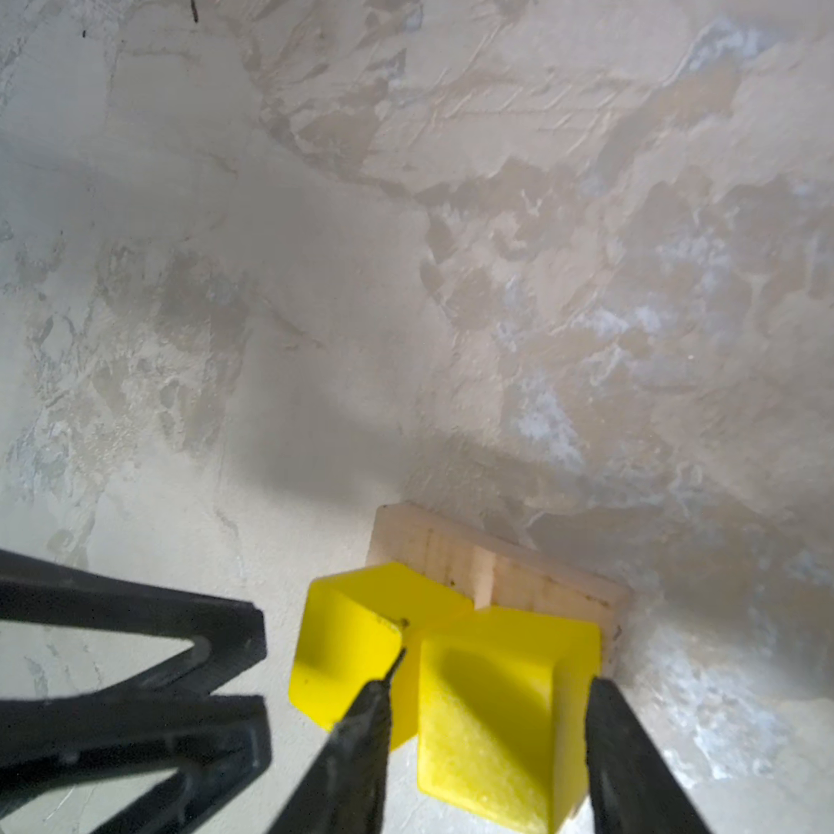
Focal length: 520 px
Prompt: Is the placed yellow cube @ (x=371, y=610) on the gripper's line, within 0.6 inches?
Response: nope

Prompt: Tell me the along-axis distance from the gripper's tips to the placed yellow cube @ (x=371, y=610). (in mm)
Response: approximately 26 millimetres

